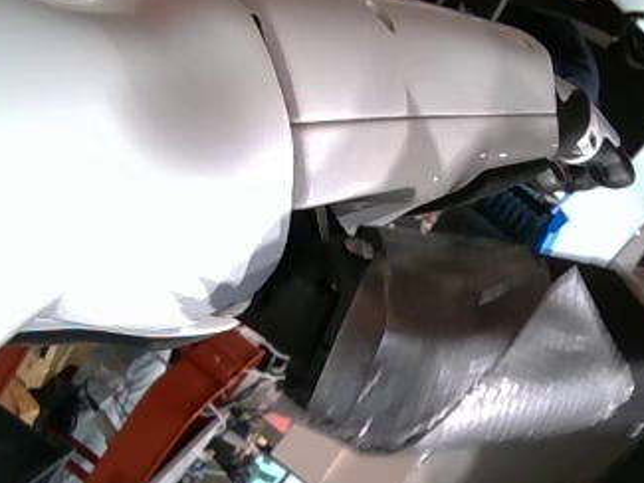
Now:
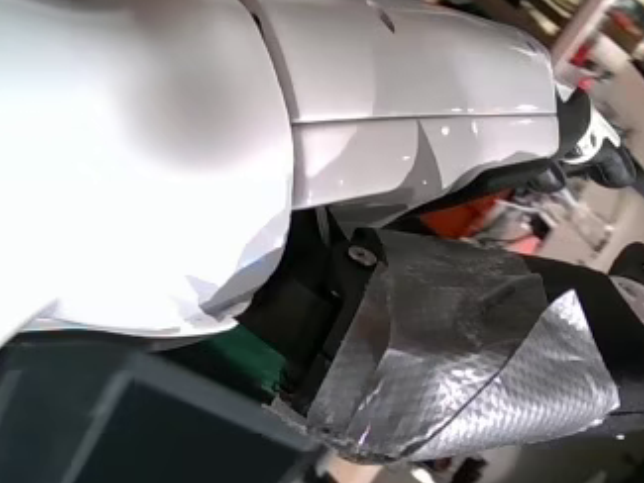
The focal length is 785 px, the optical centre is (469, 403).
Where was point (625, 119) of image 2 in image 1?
hidden
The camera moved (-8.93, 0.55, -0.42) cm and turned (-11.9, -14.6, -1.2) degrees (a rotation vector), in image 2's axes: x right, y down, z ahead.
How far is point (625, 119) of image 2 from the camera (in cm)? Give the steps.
Same point in image 1: hidden, so can't triangulate
Depth by eye ≈ 170.1 cm
